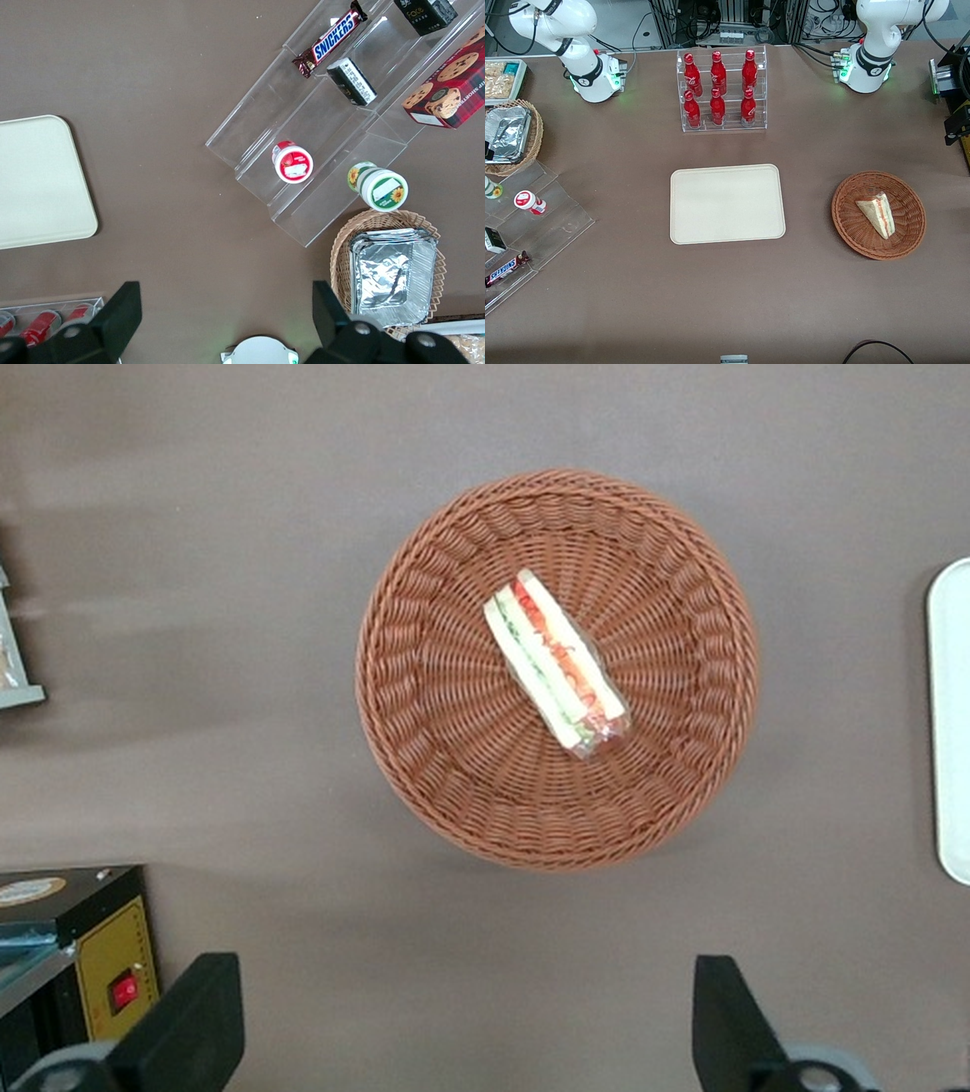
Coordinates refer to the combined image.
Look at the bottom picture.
[INFO] the basket seen at x=428, y=670 camera distance: 60.8 centimetres
[INFO] Distance (the sandwich seen at x=556, y=665, the basket seen at x=428, y=670): 13.3 centimetres
[INFO] width across the basket seen at x=428, y=670: 29.3 centimetres
[INFO] required jaw opening for the sandwich seen at x=556, y=665: 5.1 centimetres
[INFO] the sandwich seen at x=556, y=665 depth estimate: 51.9 centimetres
